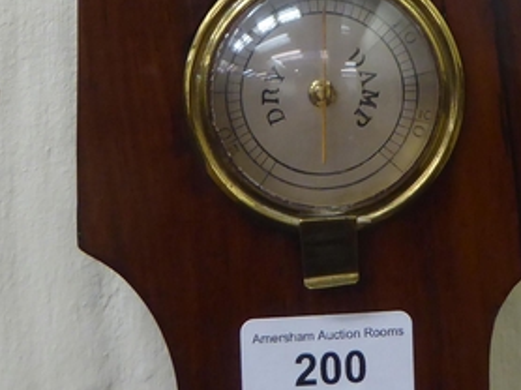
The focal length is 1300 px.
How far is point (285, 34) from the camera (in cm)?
29.0
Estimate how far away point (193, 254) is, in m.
0.292
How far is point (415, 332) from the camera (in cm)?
29.5
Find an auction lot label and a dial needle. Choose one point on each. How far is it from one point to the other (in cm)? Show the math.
Auction lot label: at (327, 362), depth: about 29.3 cm
Dial needle: at (325, 85), depth: about 29.0 cm
Offset in the image plane: about 6.2 cm
Depth offset = 29.3 - 29.0 = 0.3 cm
Straight-line distance = sqrt(offset in the image plane^2 + depth offset^2) = sqrt(6.2^2 + 0.3^2) = 6.2 cm
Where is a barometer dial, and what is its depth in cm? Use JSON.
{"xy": [325, 89], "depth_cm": 29.0}
